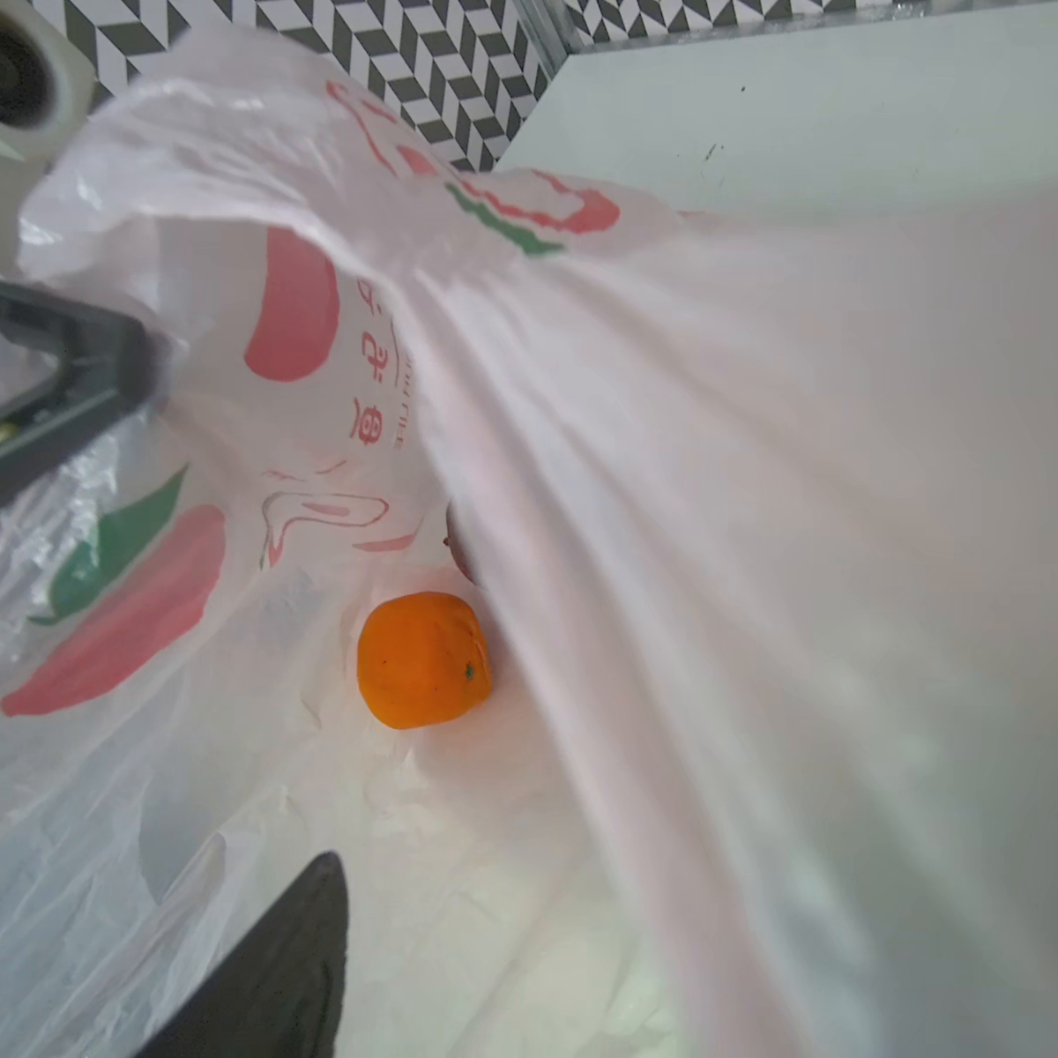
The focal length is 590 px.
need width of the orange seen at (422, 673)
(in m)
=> Roughly 0.071 meters.
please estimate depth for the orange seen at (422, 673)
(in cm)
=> Roughly 30.4 centimeters.
